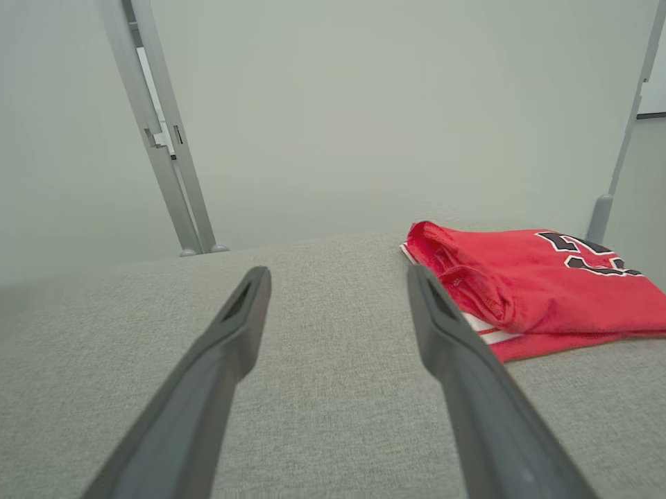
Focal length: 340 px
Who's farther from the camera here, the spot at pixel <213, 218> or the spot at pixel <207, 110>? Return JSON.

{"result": "spot at pixel <213, 218>"}

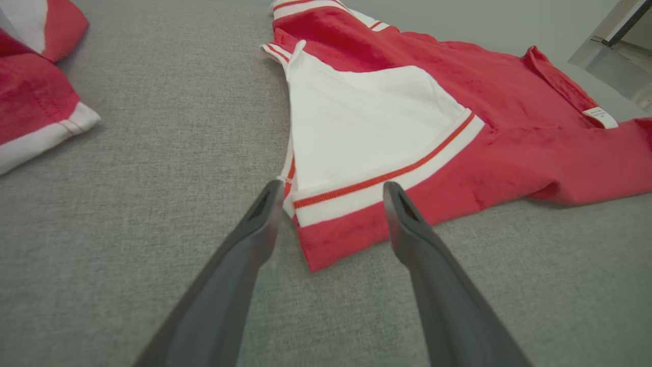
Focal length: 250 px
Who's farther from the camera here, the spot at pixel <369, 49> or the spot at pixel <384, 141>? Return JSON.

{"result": "spot at pixel <369, 49>"}

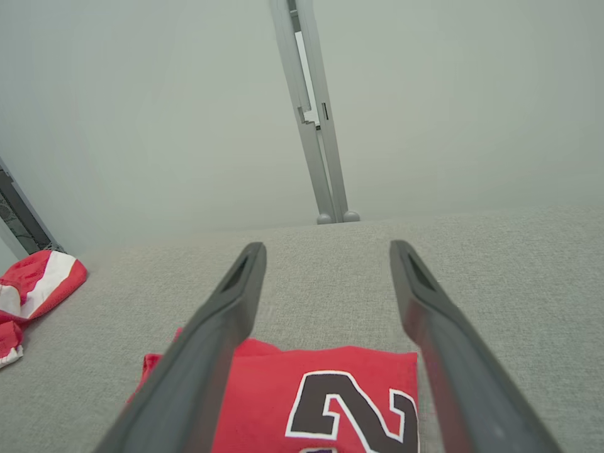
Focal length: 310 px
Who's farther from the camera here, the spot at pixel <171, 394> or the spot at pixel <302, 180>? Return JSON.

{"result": "spot at pixel <302, 180>"}

